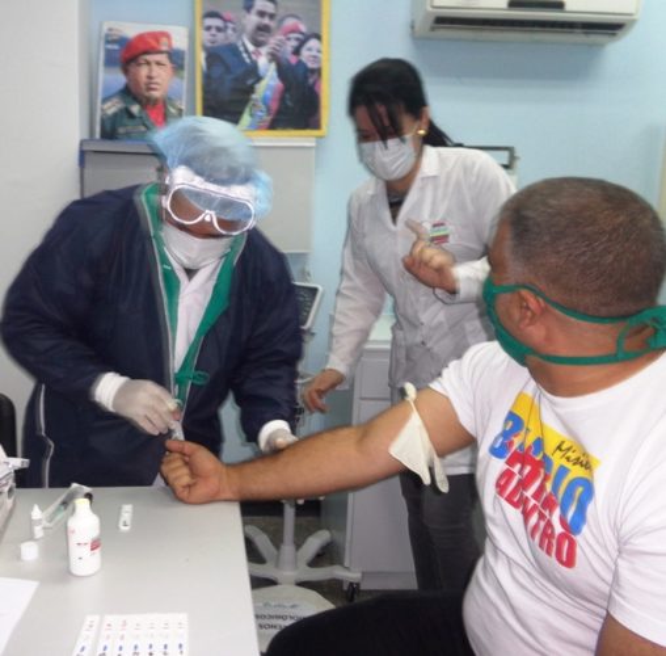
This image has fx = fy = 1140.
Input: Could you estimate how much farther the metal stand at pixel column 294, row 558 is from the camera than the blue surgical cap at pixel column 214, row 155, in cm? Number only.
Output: 107
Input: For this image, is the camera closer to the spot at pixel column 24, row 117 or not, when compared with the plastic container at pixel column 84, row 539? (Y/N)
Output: N
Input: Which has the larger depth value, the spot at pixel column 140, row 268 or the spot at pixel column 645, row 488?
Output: spot at pixel column 140, row 268
